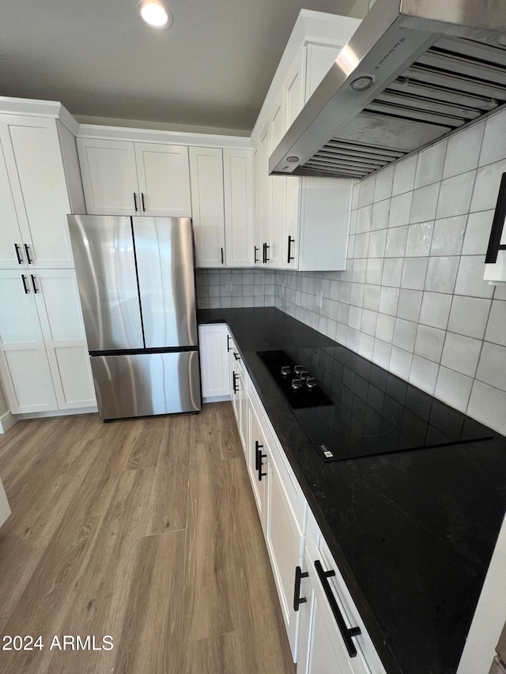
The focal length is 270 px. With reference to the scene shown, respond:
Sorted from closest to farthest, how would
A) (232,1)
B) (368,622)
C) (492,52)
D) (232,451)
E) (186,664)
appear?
(368,622), (492,52), (186,664), (232,1), (232,451)

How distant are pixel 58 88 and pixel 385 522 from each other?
329 centimetres

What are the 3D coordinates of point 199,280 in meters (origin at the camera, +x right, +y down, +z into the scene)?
(-0.58, -0.61, 2.89)

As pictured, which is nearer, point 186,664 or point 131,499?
point 186,664

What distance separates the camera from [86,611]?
1.12 m

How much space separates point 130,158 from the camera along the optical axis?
2316mm

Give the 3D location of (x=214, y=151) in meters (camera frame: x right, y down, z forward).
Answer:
(-0.35, -1.69, 2.43)

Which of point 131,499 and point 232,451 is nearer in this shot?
point 131,499

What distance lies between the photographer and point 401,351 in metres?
1.22

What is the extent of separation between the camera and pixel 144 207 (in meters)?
2.42

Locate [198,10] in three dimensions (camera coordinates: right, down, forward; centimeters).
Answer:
(-29, -173, 142)

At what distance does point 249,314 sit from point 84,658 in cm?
236

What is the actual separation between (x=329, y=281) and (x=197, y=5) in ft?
5.33

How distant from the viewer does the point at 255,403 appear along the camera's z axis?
1331 millimetres

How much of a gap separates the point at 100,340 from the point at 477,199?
2.53 meters

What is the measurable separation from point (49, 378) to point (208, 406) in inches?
58.4

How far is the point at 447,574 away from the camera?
0.47m

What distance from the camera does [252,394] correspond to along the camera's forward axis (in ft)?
4.60

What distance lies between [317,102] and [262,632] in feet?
6.04

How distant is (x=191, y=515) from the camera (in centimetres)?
155

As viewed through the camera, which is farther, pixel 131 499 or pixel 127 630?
pixel 131 499

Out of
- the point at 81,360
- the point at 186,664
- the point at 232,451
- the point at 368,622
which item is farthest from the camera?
the point at 81,360

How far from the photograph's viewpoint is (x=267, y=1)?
138cm
